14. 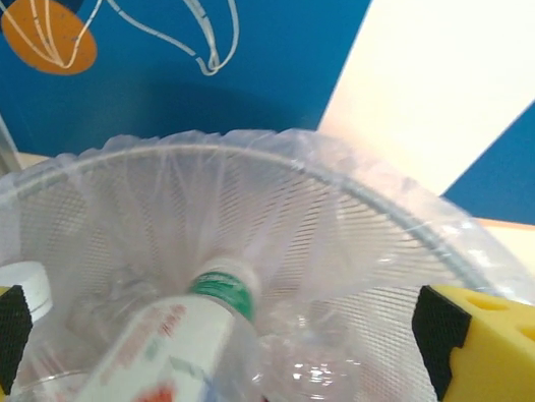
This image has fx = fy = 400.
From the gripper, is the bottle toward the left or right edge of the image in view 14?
left
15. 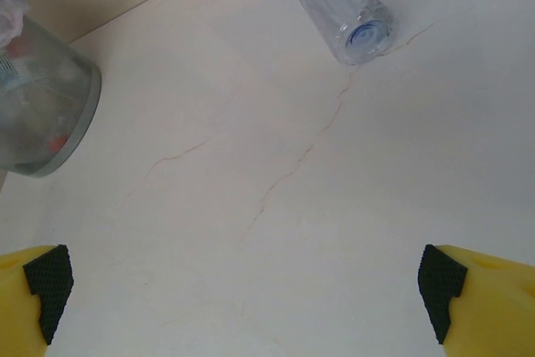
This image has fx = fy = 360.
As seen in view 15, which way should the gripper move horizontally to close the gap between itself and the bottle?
right
